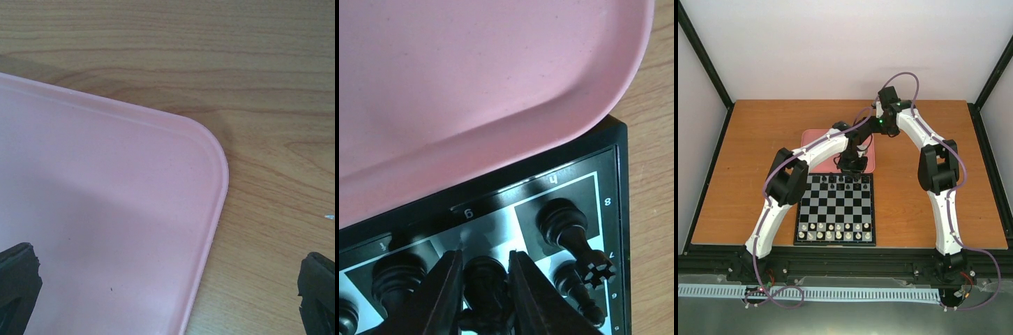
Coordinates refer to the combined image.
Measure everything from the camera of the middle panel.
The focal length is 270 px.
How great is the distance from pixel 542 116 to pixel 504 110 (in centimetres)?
1.3

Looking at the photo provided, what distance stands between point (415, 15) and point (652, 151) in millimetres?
110

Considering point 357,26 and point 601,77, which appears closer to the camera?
point 357,26

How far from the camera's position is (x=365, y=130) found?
0.274ft

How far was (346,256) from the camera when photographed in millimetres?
86

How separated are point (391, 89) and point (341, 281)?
68 millimetres

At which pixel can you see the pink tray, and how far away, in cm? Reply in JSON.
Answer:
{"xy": [438, 104], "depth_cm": 8.7}

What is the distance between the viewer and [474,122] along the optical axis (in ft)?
0.31

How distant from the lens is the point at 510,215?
0.323 ft

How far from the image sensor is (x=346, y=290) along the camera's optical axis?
9.2 cm

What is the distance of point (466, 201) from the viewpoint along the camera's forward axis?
90 millimetres

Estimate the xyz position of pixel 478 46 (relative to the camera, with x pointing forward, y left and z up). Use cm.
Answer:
(8.3, 0.9, 3.7)

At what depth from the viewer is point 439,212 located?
89 mm

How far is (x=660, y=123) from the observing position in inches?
4.75

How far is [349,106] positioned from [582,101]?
0.08 meters

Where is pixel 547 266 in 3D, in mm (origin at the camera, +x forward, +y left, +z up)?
(117, -17, -42)
